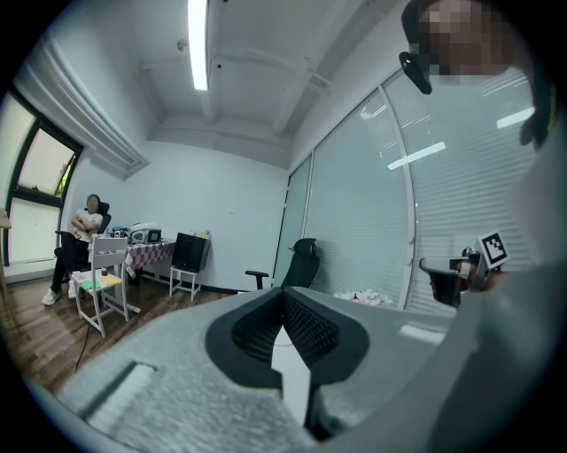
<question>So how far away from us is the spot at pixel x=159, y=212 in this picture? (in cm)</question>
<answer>181.1 cm</answer>
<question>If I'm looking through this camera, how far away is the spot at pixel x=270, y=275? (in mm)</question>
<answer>2335 mm</answer>
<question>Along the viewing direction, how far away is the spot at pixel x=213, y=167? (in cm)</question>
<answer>217.5 cm</answer>
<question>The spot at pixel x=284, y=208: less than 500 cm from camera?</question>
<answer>Yes</answer>
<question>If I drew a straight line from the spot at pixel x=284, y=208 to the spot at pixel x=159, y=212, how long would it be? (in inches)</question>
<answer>89.0 in</answer>
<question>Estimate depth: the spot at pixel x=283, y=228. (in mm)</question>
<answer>2348 mm</answer>
